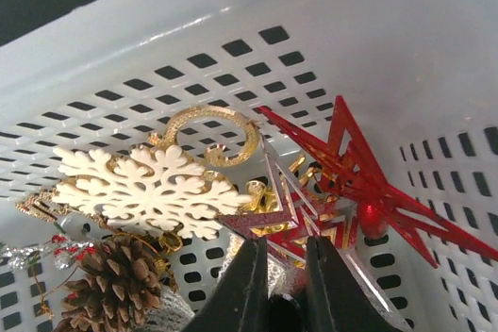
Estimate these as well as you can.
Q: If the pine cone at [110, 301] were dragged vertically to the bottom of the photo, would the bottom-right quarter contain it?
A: no
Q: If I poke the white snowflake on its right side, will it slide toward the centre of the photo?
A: no
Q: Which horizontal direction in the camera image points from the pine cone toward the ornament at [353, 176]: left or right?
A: right
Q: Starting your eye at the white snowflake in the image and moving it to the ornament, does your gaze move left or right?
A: right
